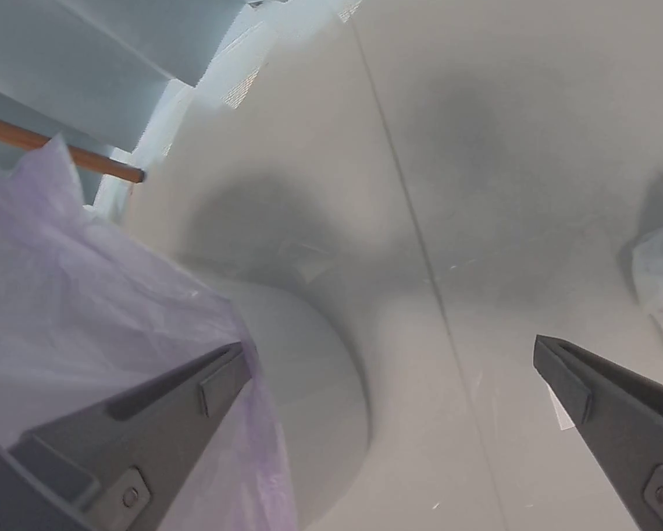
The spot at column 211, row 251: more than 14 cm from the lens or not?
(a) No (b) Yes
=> (b)
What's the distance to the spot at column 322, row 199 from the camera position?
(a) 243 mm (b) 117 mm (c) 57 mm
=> (a)
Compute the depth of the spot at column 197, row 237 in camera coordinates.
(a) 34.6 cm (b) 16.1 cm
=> (a)
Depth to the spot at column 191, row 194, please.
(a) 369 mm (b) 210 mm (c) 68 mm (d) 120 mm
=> (a)
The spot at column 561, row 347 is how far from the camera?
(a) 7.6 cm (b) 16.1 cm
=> (a)
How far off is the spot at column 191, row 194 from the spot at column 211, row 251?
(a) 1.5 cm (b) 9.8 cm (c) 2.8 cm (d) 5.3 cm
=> (b)
